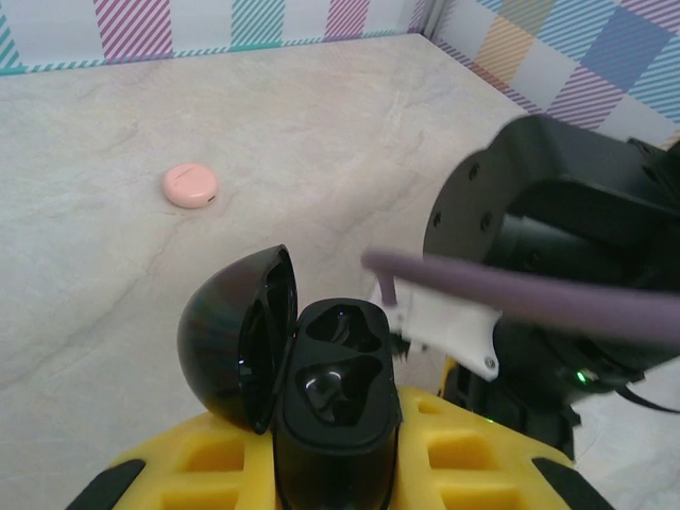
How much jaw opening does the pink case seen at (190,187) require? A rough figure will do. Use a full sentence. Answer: Side to side, the width of the pink case seen at (190,187) is about 0.05 m.
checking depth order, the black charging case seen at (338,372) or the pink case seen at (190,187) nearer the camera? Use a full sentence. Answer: Comparing the black charging case seen at (338,372) and the pink case seen at (190,187), the smaller distance from the camera belongs to the black charging case.
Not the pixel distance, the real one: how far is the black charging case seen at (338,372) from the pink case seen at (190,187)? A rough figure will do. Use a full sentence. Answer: Measured in 3D, the distance from the black charging case seen at (338,372) to the pink case seen at (190,187) is 0.34 m.
